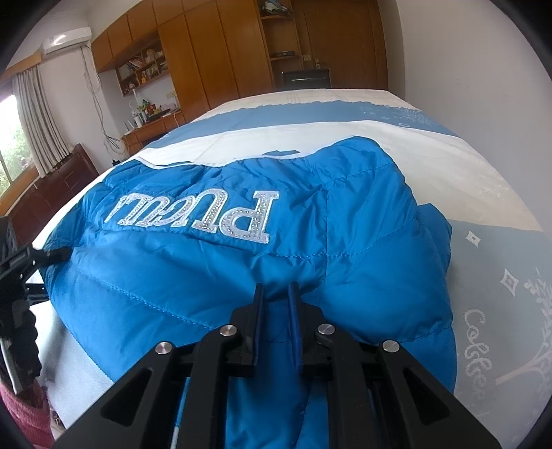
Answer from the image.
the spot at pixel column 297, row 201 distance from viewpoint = 0.159 m
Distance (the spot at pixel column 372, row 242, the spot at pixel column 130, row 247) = 0.181 m
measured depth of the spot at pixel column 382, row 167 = 0.152 m
